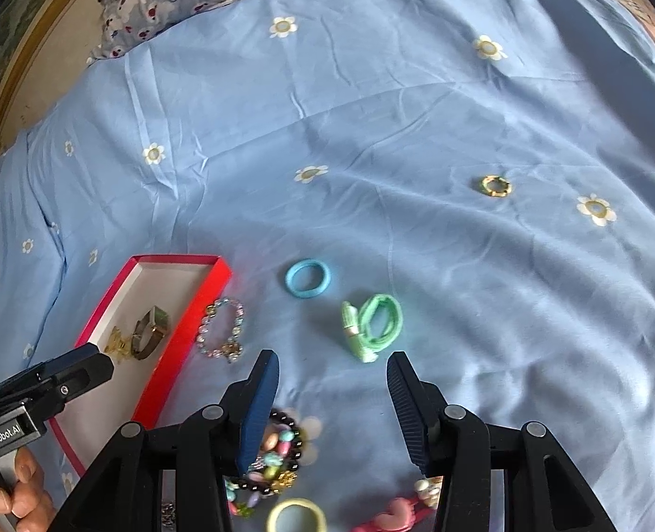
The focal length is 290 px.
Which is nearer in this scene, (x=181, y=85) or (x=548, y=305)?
(x=548, y=305)

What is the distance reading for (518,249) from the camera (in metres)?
0.17

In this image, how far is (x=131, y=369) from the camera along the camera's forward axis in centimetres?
25.2

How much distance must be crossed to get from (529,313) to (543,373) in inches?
1.58

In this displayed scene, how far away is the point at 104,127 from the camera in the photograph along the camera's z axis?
41.7cm

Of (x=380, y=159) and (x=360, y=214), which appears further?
(x=380, y=159)

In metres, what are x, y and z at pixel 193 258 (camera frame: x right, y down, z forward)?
(-0.156, -0.010, 0.312)

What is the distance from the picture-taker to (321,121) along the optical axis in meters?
0.39

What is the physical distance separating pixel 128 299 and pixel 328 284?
314mm

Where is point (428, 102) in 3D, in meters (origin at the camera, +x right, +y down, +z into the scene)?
(0.135, -0.223, 0.328)

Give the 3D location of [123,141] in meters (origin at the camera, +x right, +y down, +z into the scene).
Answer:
(-0.406, -0.256, 0.432)

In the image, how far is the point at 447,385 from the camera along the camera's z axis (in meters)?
0.15

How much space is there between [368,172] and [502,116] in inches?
8.00

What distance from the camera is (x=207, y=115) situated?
428 millimetres

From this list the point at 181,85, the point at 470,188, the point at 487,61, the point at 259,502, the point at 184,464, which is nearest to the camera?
the point at 184,464

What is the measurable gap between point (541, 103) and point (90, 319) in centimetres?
69.6

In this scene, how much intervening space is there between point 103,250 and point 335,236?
0.60 meters

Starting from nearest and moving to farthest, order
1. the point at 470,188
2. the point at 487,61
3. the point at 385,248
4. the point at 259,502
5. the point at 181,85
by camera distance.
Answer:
the point at 259,502 < the point at 385,248 < the point at 470,188 < the point at 487,61 < the point at 181,85

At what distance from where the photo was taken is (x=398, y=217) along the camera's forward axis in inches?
9.67

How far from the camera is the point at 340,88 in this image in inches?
14.67

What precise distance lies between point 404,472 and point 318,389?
80 mm

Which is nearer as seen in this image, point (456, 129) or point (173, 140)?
point (456, 129)

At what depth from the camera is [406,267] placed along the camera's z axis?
0.20 metres
